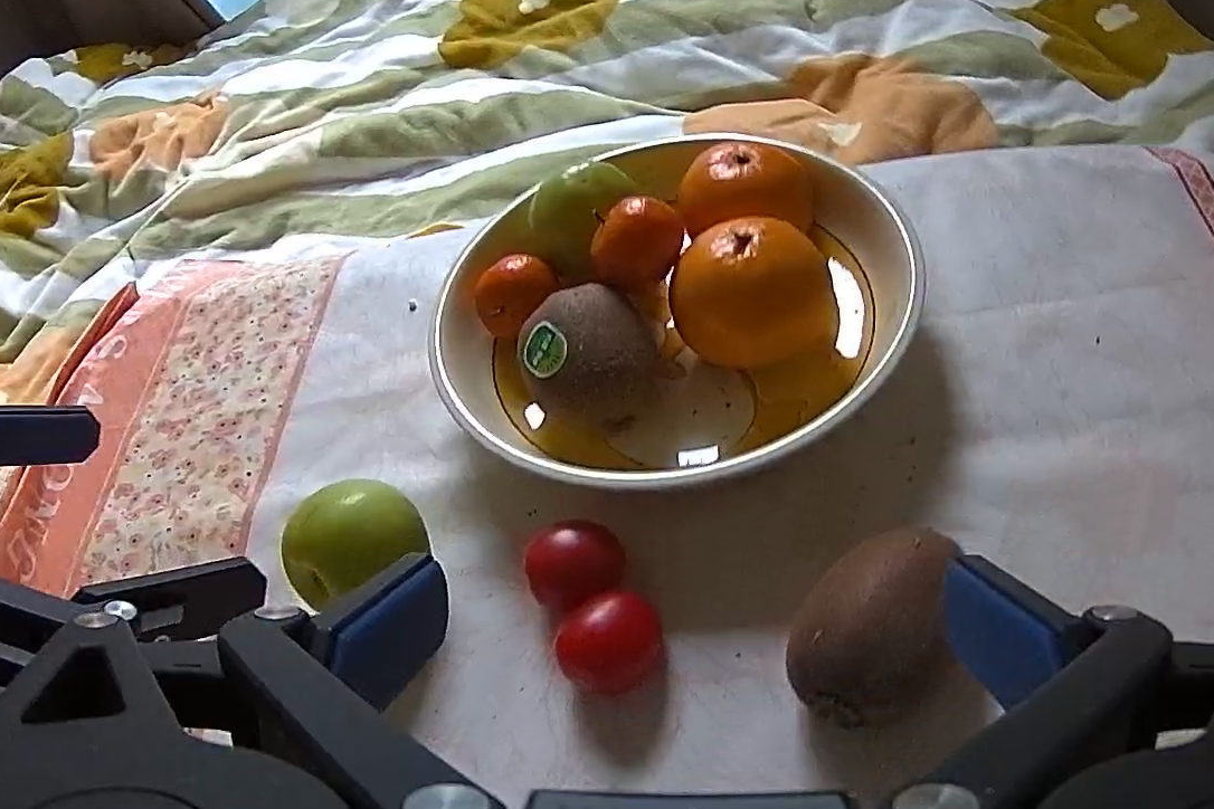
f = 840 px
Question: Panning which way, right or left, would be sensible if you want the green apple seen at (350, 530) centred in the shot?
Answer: left

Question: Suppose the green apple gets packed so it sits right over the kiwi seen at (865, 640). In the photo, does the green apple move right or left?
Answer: right

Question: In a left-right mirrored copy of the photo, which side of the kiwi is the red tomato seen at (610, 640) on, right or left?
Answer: right

